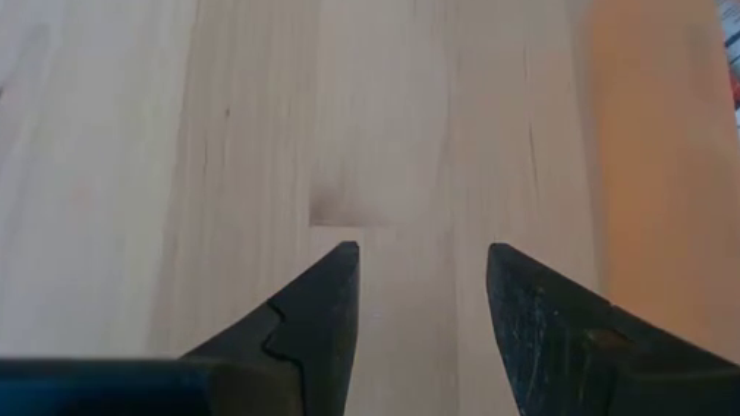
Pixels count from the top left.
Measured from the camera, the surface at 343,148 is 0.162 metres away.
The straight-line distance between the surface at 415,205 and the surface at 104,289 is 0.100 metres.
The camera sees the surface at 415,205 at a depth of 0.157 metres.
